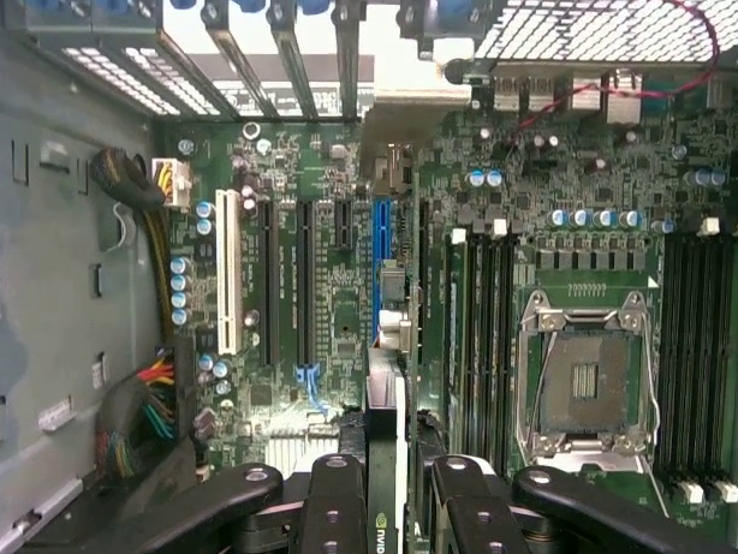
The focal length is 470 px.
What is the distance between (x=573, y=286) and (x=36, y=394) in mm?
255

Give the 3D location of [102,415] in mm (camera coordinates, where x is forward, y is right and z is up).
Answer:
(196, -112, -58)

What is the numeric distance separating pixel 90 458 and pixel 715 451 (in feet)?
1.070

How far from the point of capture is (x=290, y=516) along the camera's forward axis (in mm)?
92

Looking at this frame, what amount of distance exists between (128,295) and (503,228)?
7.43 inches

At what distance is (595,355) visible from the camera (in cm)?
26.6

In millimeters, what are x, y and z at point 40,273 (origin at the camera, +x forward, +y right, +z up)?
(164, -115, 1)

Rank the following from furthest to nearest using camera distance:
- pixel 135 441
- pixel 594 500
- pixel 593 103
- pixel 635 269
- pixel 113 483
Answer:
pixel 635 269 > pixel 593 103 > pixel 135 441 > pixel 113 483 > pixel 594 500

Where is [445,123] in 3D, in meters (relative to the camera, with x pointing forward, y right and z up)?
(0.258, 0.041, 0.084)

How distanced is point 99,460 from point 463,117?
24.0 cm

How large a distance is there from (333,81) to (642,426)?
251mm

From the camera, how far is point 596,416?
0.881ft

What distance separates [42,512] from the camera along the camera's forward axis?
0.525 feet

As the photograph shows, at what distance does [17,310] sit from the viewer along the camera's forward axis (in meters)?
0.152

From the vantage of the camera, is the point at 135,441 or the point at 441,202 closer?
the point at 135,441

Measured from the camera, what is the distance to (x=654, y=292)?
0.267m

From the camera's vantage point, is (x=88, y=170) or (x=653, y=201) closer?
(x=88, y=170)

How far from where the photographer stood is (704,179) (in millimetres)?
255

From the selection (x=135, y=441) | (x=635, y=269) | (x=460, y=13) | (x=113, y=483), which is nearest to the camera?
(x=460, y=13)

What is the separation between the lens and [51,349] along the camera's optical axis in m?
0.170

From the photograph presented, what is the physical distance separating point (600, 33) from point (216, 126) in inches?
7.39

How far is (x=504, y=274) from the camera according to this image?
26.1 centimetres

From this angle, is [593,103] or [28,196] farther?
[593,103]
